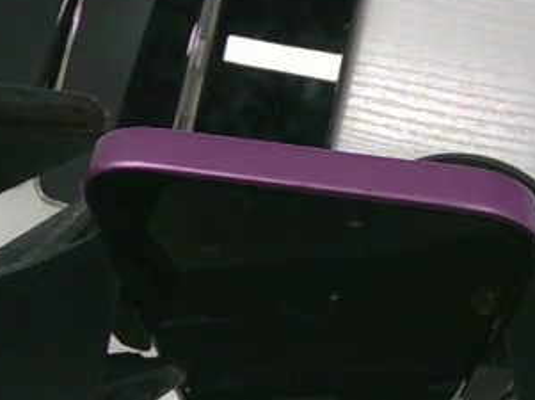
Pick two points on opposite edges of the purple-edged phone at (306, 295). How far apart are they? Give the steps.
Physical span ≈ 6.7 cm
Endpoints: (119, 272), (502, 320)
Span in the image = sqrt((502 - 119)^2 + (320 - 272)^2) = 386 px
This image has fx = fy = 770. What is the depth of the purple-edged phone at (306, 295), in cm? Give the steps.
Depth = focal length * physical span / span in the image = 770 * 6.7 / 386 = 13.4 cm
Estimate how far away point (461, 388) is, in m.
0.159
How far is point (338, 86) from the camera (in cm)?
36.9
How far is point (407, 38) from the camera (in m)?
0.369
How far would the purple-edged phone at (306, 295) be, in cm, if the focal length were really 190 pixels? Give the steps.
Depth = focal length * physical span / span in the image = 190 * 6.7 / 386 = 3.3 cm
